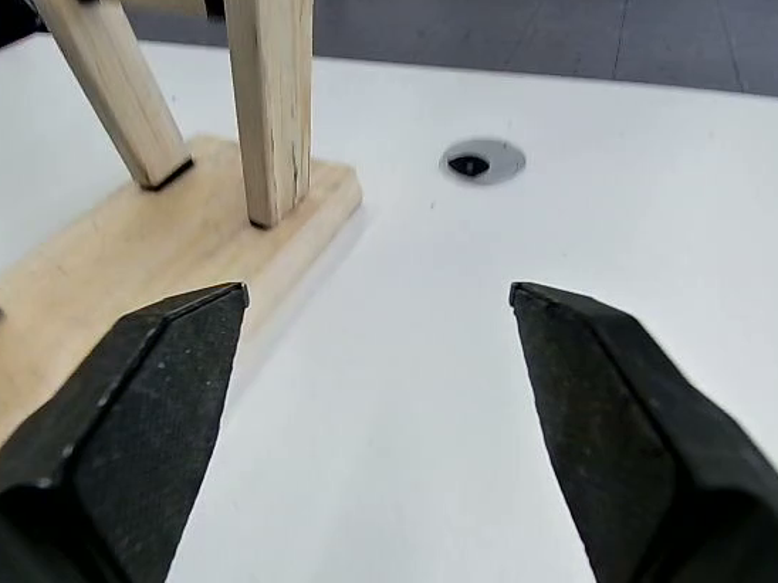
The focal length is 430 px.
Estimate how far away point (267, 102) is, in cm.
19.2
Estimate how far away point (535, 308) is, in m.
0.090
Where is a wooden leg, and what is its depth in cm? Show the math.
Position in the image: (92, 33)
Edges: (62, 49), (124, 14)
Size in the image = √((124 - 62)² + (49 - 14)²) = 71 px
Actual size ≈ 3.6 cm
Depth = focal length × actual size / size in the image = 430 × 3.6 / 71 = 21.8 cm
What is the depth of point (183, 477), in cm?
7.2
